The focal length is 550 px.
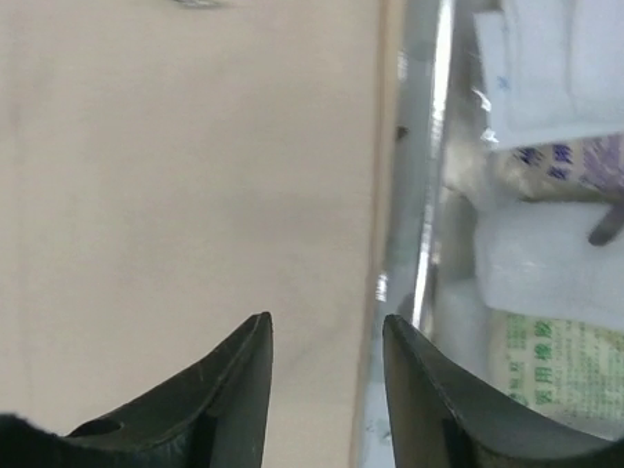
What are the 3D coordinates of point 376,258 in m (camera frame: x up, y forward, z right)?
(-0.011, 0.233, 0.028)

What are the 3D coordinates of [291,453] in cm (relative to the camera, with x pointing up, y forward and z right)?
(-10.6, 25.8, -1.0)

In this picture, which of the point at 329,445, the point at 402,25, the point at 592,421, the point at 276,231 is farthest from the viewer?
the point at 329,445

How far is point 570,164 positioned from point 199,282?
0.16 m

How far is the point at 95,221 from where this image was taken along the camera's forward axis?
0.779ft

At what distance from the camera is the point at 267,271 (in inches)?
9.35

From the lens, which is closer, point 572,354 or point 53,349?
point 572,354

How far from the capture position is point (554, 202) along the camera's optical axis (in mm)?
208

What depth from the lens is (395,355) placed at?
11.9 cm

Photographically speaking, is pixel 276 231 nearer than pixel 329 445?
Yes

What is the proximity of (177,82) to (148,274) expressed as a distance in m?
0.08

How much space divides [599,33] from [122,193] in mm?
192

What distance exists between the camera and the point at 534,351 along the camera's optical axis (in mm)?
196

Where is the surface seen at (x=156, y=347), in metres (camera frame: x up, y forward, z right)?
(-0.052, 0.249, -0.071)

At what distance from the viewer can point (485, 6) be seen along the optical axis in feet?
0.70

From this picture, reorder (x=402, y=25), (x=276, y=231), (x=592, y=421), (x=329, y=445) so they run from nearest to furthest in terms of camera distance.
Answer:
1. (x=592, y=421)
2. (x=402, y=25)
3. (x=276, y=231)
4. (x=329, y=445)

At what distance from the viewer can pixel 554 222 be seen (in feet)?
0.66

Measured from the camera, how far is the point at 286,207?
0.757 feet

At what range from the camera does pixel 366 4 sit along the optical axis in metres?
0.21

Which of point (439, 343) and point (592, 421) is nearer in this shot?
point (592, 421)

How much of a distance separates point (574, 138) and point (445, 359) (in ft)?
0.41

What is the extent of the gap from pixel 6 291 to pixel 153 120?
0.345 ft

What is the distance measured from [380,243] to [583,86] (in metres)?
0.10
